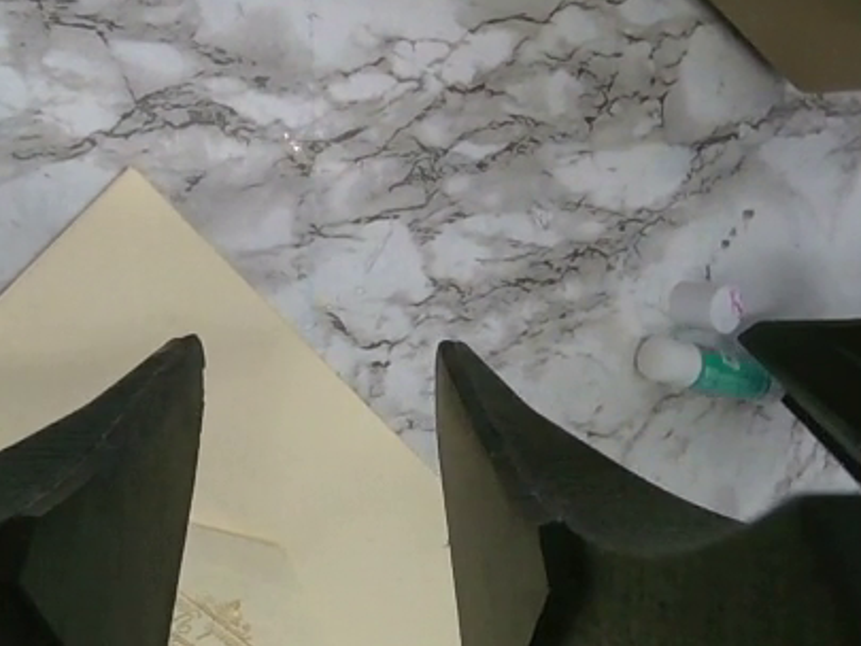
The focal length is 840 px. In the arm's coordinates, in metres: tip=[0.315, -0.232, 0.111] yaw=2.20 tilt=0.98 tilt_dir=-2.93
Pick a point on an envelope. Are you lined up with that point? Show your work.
Envelope: at (313, 638)
Spot straight below the gripper: (151, 320)
Offset right in the image ≈ 0.053 m
Offset up in the image ≈ -0.104 m
Image right, in the arm's axes = (cos(yaw), sin(yaw)) = (cos(2.20), sin(2.20)) = (-0.589, 0.808)
Image up, in the arm's axes = (-sin(yaw), cos(yaw)) = (-0.808, -0.589)
Move = offset right × image right + offset up × image up = 0.053 × (-0.589, 0.808) + (-0.104) × (-0.808, -0.589) = (0.053, 0.104) m
Target = tip + move = (0.315, -0.232) + (0.053, 0.104) = (0.368, -0.128) m
Length of the move = √(0.053² + 0.104²) = 0.117 m
Lined up (within 0.02 m)? 0.117 ≥ 0.02, so no
